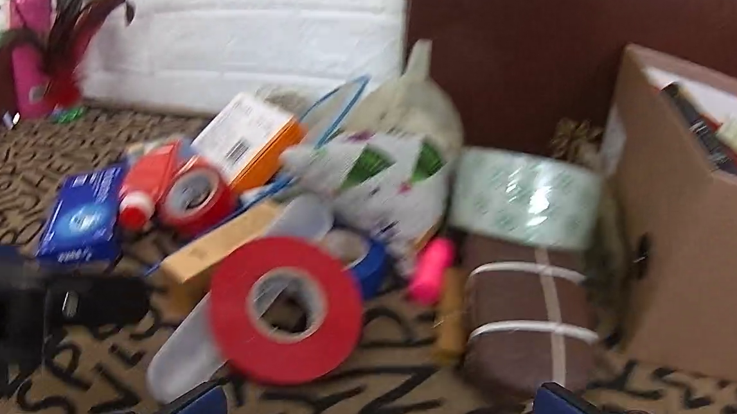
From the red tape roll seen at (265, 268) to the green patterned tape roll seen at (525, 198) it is 5.6 inches.
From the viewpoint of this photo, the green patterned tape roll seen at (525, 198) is 10.0 inches away.
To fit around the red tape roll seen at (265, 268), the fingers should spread 2.9 inches.
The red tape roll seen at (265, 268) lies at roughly 8.9 inches from the camera.
